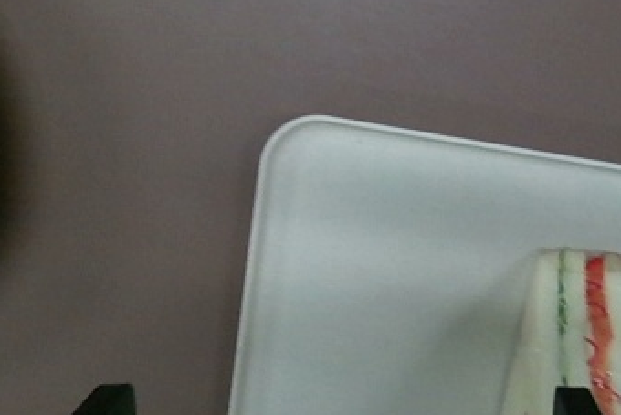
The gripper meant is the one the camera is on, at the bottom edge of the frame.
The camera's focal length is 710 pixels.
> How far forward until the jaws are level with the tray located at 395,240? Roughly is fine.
25 cm
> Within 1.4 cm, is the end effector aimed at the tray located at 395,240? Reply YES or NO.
NO
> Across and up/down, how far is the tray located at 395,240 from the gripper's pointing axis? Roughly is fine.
1 cm to the right and 3 cm down
